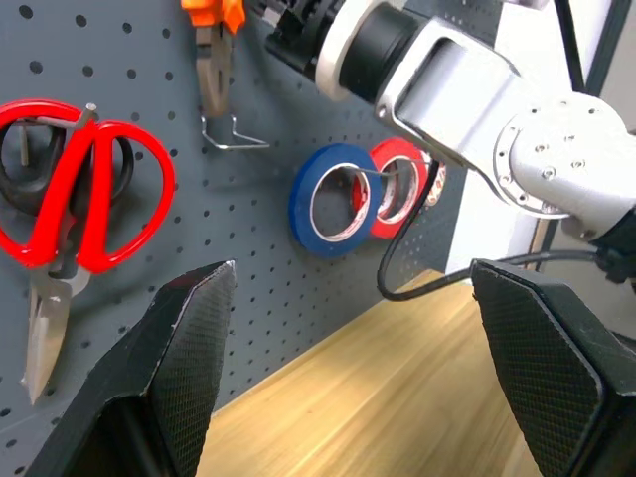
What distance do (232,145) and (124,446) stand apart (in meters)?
0.247

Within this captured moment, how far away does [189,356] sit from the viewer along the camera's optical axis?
0.073 m

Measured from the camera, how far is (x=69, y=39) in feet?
0.640

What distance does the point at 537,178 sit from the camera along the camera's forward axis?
18.4 centimetres

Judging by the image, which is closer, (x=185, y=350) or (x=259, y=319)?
(x=185, y=350)

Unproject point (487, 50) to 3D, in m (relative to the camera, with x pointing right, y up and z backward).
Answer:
(0.079, 0.089, -0.181)

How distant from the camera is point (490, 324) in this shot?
0.317 ft

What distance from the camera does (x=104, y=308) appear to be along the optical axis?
0.251m

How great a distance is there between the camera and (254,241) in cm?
33.7

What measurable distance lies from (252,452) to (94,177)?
27.1cm

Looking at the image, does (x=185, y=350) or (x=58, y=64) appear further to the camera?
(x=58, y=64)

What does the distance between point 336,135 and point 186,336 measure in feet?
1.052

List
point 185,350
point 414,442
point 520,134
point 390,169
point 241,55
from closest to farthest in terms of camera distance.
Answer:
point 185,350
point 520,134
point 241,55
point 414,442
point 390,169

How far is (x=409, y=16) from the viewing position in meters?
0.194

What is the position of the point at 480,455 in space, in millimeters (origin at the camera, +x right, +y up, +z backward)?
(153, -204, -366)

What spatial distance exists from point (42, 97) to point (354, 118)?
0.258 metres

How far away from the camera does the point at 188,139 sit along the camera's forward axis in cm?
25.8

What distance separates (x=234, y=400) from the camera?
0.390 m

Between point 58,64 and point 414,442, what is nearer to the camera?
point 58,64

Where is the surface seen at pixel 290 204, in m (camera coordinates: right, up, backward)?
(-0.024, 0.032, -0.347)

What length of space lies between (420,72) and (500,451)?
0.359m

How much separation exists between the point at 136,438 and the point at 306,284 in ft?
1.177

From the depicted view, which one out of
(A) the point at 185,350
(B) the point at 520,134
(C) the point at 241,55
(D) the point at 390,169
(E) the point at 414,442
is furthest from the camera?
(D) the point at 390,169
